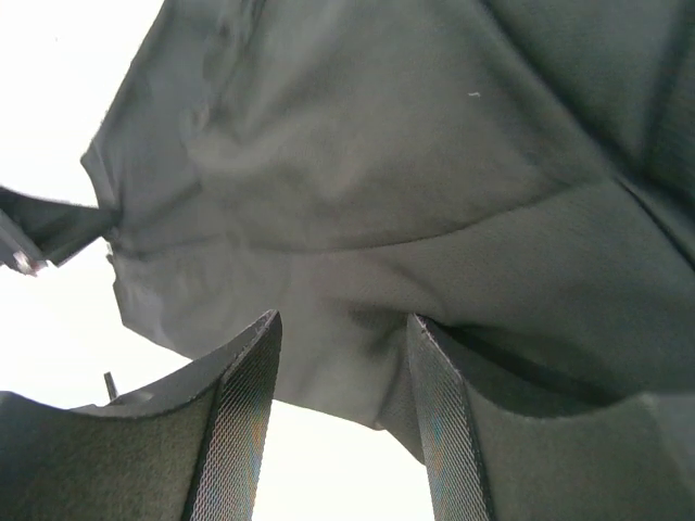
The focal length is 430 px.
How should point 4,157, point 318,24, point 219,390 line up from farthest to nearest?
point 4,157
point 318,24
point 219,390

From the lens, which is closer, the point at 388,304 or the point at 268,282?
the point at 388,304

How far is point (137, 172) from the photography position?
0.34 meters

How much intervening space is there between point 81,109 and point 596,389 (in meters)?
0.56

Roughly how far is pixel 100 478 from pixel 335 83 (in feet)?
0.46

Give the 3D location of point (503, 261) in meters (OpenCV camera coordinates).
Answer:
(0.042, -0.001, 0.114)

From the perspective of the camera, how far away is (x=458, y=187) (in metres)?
0.12

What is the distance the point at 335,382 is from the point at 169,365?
30.4cm

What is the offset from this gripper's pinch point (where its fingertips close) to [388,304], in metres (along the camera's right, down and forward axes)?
(0.016, -0.005, 0.006)

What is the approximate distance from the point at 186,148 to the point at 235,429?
22.3 centimetres

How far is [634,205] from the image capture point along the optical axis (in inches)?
3.64

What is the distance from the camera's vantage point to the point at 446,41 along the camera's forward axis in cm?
11.5

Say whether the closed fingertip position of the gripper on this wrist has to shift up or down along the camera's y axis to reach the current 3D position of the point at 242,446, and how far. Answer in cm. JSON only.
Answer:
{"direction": "down", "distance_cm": 2.1}

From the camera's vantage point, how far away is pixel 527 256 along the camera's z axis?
109mm

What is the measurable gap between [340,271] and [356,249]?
1.5cm

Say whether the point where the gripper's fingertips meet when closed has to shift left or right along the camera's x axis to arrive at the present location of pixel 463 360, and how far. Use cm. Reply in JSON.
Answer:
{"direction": "right", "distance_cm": 2.8}

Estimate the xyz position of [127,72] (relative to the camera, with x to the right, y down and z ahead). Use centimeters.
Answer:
(-16.8, -14.7, 32.1)

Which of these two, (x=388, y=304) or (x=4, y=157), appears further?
(x=4, y=157)

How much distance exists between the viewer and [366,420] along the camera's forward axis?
0.18 meters

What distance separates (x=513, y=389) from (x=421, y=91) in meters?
0.09

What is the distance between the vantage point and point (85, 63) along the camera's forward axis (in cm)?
42.2

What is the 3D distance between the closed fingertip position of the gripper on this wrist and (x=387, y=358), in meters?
0.03

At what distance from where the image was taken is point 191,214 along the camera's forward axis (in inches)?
11.28

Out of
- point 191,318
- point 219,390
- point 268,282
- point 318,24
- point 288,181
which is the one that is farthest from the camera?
point 191,318

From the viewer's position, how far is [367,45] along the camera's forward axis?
0.14 meters

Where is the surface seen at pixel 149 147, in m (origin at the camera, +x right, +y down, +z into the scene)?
(-0.149, -0.089, 0.318)

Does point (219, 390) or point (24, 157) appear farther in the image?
point (24, 157)
